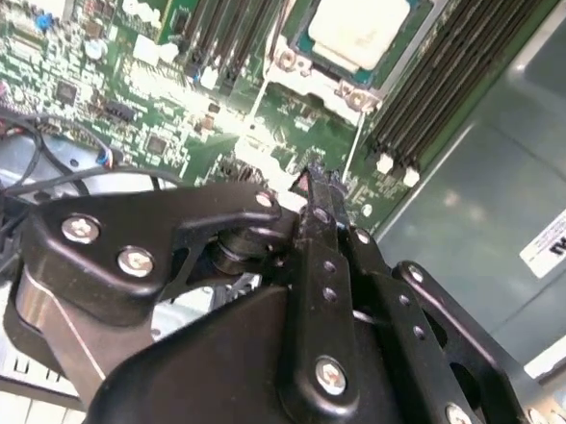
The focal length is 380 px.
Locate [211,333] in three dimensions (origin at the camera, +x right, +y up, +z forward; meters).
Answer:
(-0.012, -0.021, 0.067)

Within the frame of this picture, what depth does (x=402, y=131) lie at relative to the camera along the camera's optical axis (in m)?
0.235

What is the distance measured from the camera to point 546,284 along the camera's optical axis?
0.145 m

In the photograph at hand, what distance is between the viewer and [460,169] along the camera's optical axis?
0.222 metres

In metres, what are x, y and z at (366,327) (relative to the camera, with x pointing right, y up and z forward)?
(0.019, -0.027, 0.089)

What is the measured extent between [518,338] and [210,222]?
0.401 feet

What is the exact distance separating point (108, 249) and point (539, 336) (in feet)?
0.465

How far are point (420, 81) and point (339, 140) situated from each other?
0.191ft

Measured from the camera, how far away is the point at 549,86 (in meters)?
0.187

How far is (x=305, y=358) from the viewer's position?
0.205 feet

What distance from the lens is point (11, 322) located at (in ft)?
0.253

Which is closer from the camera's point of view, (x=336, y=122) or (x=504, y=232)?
(x=504, y=232)

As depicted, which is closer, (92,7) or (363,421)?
(363,421)

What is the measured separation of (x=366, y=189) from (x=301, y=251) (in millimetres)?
175

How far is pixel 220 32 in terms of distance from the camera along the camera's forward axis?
20.6 centimetres

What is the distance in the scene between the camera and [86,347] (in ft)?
0.204
